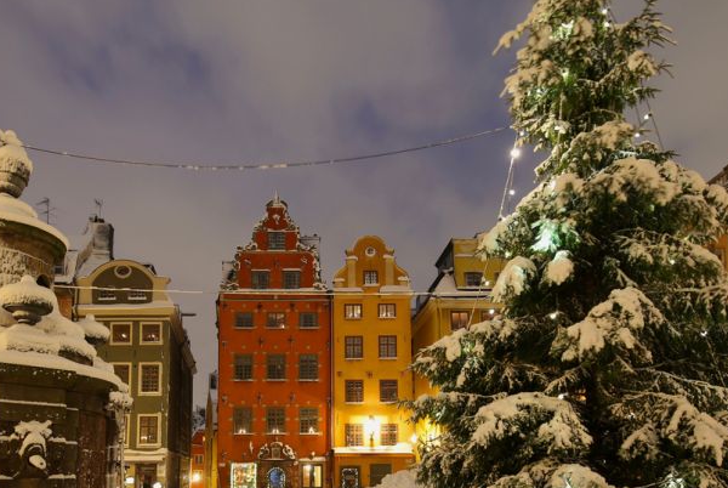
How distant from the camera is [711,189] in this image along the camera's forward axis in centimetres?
1056

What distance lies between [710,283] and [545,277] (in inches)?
81.0

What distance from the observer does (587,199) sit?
10.7 m

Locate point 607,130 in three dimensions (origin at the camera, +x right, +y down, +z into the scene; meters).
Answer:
(3.26, -1.52, 10.71)

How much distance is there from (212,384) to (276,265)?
2089cm

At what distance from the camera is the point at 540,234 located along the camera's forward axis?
11.2 m

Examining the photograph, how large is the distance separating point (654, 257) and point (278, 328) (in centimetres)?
3343

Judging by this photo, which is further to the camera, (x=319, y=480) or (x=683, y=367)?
(x=319, y=480)

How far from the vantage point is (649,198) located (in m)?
10.4

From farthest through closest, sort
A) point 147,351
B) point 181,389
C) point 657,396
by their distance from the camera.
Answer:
point 181,389 → point 147,351 → point 657,396

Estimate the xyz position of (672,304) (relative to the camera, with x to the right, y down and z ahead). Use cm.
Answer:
(400, 79, 1036)

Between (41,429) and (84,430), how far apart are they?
4.16 ft

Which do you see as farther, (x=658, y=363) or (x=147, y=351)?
(x=147, y=351)

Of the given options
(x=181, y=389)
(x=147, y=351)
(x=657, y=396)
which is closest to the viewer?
(x=657, y=396)

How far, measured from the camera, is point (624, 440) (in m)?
10.00

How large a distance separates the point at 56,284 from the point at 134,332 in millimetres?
4863

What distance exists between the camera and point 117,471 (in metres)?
12.9

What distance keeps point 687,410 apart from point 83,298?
3677cm

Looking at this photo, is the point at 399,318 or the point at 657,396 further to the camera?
the point at 399,318

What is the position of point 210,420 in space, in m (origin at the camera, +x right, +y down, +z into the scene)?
(-10.45, 12.03, 51.06)

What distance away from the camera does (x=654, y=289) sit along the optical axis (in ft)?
34.6

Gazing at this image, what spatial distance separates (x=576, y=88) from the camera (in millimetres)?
11481

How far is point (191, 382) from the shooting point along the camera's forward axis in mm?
54720
